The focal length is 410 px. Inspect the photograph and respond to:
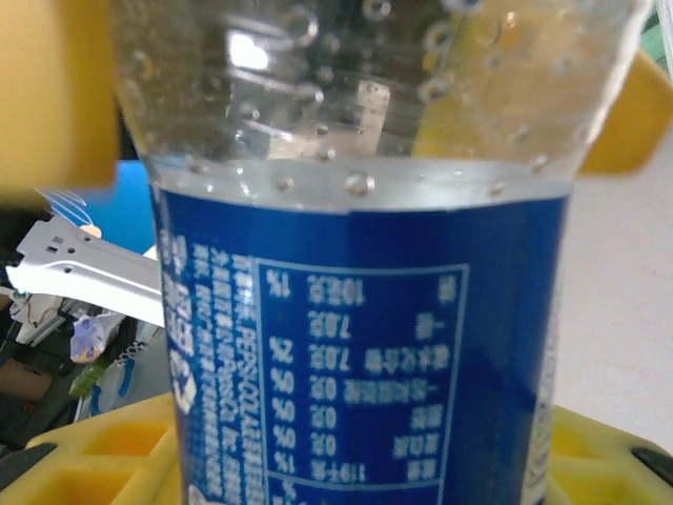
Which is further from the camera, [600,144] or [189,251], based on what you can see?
[600,144]

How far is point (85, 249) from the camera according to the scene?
0.372 meters

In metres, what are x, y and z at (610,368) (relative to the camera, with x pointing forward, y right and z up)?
(0.330, 0.223, -0.094)

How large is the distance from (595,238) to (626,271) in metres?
0.046

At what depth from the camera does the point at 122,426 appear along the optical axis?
7.1cm

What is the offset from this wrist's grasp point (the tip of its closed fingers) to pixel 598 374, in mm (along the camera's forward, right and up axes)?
(239, 214, -65)

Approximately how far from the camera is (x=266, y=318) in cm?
4.8

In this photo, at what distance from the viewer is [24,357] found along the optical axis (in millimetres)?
1736

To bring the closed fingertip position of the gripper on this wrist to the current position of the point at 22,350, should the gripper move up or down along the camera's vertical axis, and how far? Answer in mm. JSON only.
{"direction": "down", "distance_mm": 377}

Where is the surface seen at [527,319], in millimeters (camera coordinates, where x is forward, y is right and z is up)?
(52, 24, -8)

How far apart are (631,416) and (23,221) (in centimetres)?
52.3

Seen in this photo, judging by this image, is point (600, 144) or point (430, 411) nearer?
point (430, 411)

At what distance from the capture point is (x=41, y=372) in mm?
1787

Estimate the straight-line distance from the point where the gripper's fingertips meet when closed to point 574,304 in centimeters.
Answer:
35.6

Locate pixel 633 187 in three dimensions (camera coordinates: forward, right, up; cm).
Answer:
(40.3, 29.4, 6.4)

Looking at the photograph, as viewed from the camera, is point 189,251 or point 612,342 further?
point 612,342

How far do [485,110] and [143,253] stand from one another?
76.8 cm

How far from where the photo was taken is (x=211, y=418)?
0.053 metres

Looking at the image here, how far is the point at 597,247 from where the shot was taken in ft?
1.281

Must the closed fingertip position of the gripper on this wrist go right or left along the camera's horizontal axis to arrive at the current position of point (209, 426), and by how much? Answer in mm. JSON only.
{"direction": "left", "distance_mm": 17}

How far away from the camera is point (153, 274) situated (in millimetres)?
395

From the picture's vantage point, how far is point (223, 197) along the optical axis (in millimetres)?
48

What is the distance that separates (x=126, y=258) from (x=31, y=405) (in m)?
1.888

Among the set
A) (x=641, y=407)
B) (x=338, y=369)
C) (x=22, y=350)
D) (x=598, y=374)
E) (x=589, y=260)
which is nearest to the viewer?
(x=338, y=369)

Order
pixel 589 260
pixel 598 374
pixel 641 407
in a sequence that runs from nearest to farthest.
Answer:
pixel 641 407, pixel 598 374, pixel 589 260
